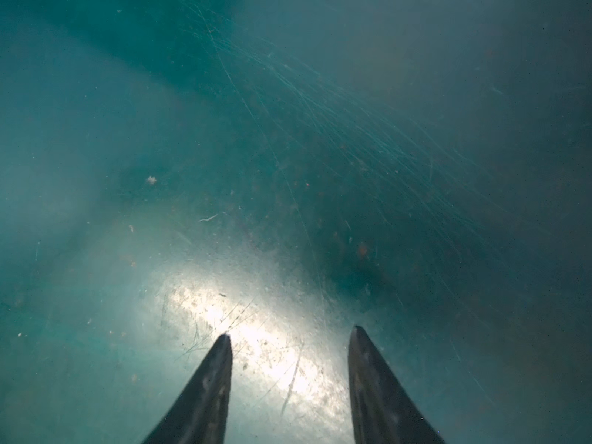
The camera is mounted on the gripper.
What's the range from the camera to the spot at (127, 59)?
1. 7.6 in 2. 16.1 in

1

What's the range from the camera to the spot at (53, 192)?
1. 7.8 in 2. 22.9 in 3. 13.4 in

1

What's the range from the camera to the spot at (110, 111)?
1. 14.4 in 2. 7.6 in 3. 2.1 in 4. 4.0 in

2

